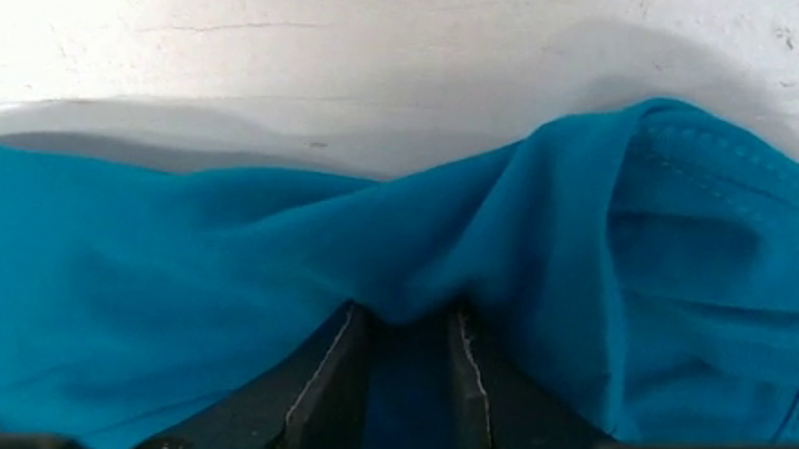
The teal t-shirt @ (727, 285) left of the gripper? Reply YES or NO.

NO

